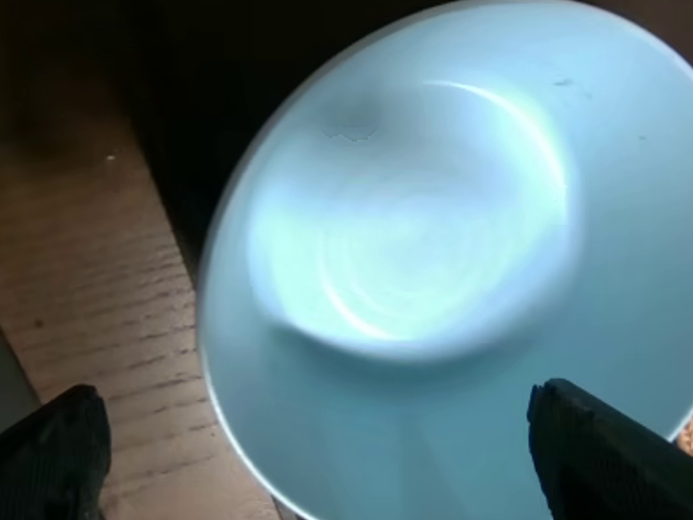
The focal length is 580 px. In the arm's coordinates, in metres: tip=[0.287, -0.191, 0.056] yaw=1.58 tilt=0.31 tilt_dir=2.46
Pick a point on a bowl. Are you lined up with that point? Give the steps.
Bowl: pixel (479, 241)
Going straight down, the gripper lands at: (267, 297)
Gap right in the picture ≈ 0.061 m
Gap up in the picture ≈ 0.010 m
Picture right, in the arm's axes = (cos(yaw), sin(yaw)) = (cos(1.58), sin(1.58)) = (-0.009, 1.000)
Picture up, in the arm's axes = (-sin(yaw), cos(yaw)) = (-1.000, -0.009)
Move = gap right * picture right + gap up * picture up = 0.061 * (-0.009, 1.000) + 0.010 * (-1.000, -0.009) = (-0.011, 0.061) m
Goal = tip + move = (0.287, -0.191) + (-0.011, 0.061) = (0.276, -0.130) m
Distance to move = sqrt((-0.011)^2 + 0.061^2) = 0.062 m
Lined up (within 0.02 m)? 0.062 >= 0.02, so no
